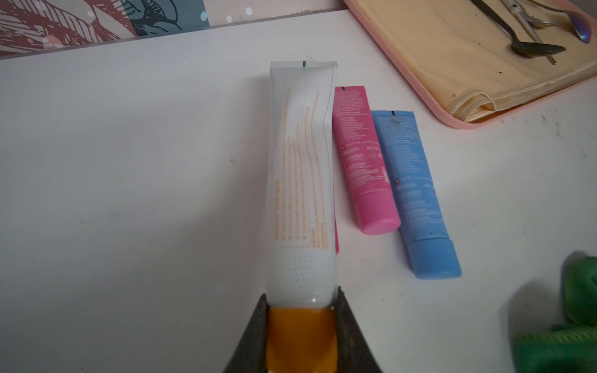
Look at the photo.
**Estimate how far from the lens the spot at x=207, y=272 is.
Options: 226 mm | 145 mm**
145 mm

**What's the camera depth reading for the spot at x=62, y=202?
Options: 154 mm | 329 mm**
154 mm

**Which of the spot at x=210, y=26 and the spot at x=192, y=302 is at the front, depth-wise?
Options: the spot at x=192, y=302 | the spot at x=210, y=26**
the spot at x=192, y=302

